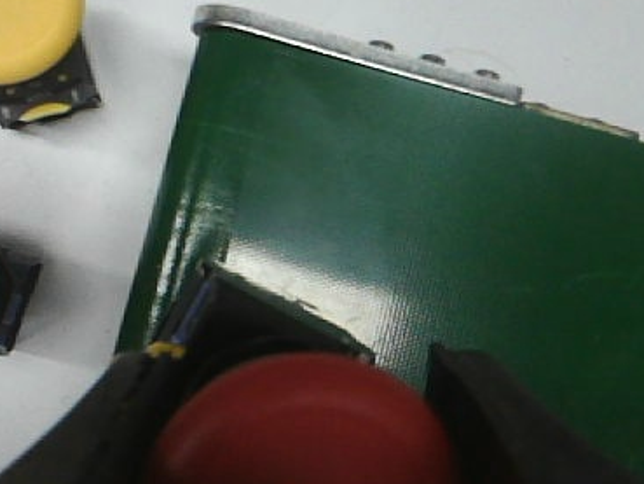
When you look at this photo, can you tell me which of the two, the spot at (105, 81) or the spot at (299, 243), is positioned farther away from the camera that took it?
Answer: the spot at (105, 81)
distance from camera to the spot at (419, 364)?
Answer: 8.1 inches
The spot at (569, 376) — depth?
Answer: 8.3 inches
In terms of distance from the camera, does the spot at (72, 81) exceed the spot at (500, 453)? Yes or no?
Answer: yes
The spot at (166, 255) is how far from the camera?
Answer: 7.8 inches
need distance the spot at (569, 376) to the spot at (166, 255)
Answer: 4.0 inches
